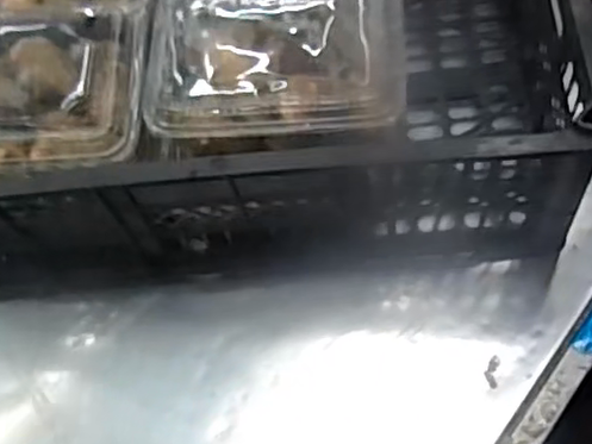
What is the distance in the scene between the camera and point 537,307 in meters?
0.570

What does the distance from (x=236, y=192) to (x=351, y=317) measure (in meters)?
0.147

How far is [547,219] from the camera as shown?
0.543m

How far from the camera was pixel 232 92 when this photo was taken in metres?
0.500

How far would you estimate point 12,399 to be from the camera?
58.2cm

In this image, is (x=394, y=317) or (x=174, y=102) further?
(x=394, y=317)

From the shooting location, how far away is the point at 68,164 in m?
0.520

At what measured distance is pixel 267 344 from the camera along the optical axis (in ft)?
1.922

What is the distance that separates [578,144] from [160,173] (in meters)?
0.255

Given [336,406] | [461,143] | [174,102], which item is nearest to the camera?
[461,143]

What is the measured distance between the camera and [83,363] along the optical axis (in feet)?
1.935

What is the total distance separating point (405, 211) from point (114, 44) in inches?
9.10

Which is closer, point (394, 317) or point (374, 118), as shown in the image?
point (374, 118)

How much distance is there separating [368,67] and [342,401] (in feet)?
0.799

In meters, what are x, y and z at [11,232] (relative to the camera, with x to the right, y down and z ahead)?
(-0.194, 0.008, 0.544)

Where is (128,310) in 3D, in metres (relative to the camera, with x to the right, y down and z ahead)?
(-0.131, 0.070, 0.614)

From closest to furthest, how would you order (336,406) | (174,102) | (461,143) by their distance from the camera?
(461,143), (174,102), (336,406)

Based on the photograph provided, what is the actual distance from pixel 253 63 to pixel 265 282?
187mm

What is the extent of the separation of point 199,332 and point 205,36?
22.5 cm

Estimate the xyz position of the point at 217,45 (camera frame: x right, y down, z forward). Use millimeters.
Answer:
(-51, -116, 510)

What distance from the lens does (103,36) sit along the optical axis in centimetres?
52.2

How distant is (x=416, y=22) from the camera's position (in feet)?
2.203
